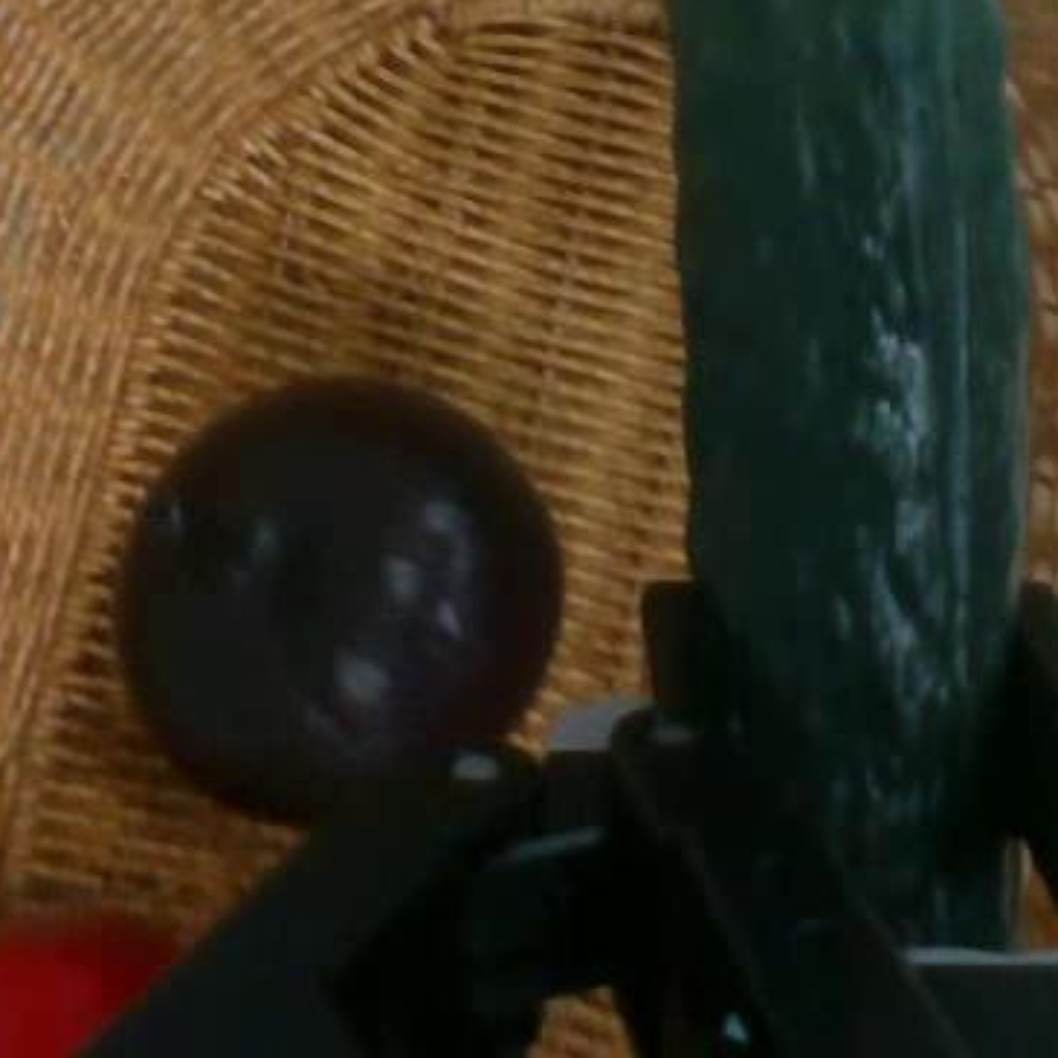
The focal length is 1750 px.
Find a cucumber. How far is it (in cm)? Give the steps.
Pixel: (859, 305)
Endpoints: (686, 322), (1031, 308)
Apparent size = √((1031 - 686)² + (322 - 308)²) = 345 px
Real size ≈ 3.2 cm
Distance = focal length · real size / apparent size = 1750 · 3.2 / 345 = 16.2 cm
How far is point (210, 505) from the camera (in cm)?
30.1
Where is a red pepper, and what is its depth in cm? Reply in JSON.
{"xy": [1, 995], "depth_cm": 28.4}
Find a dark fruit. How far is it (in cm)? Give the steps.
Pixel: (343, 592)
Endpoints: (128, 692), (532, 490)
Apparent size = √((532 - 128)² + (692 - 490)²) = 452 px
Real size ≈ 7.9 cm
Distance = focal length · real size / apparent size = 1750 · 7.9 / 452 = 30.6 cm
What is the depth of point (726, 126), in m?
0.157
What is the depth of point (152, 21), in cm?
36.7
